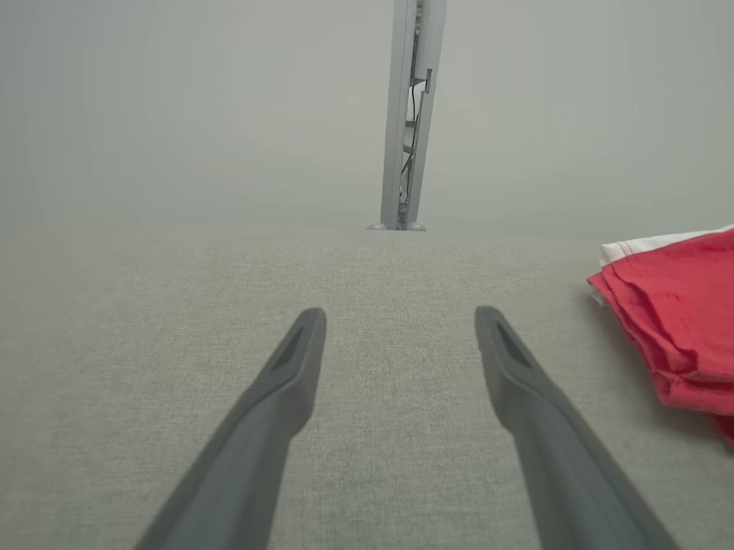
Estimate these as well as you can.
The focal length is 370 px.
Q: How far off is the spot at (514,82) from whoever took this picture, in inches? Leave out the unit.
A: 23.8
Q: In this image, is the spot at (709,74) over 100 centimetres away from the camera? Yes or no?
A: No
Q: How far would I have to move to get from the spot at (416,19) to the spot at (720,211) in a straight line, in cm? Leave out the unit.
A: 72.5
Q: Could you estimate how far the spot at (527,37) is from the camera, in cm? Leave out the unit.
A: 57.1
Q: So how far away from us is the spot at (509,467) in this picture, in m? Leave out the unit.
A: 0.164
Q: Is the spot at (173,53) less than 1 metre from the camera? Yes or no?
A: Yes
